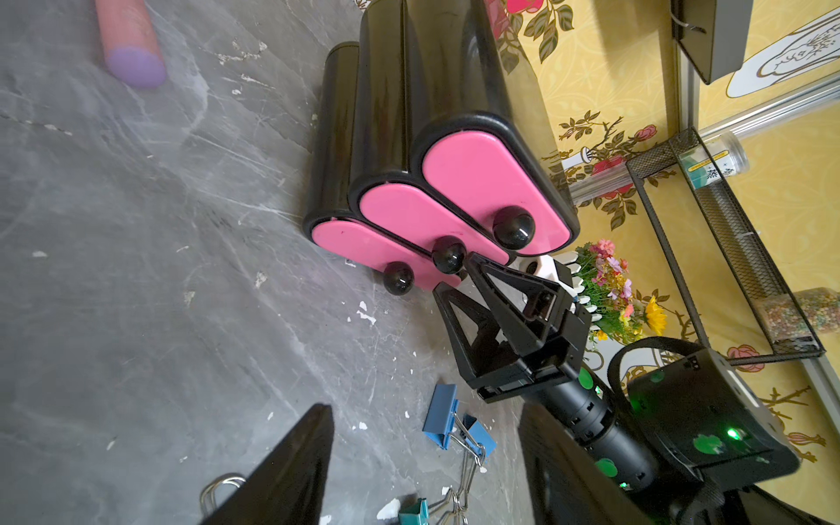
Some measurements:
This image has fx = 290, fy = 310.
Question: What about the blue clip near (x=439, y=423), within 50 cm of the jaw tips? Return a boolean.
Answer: true

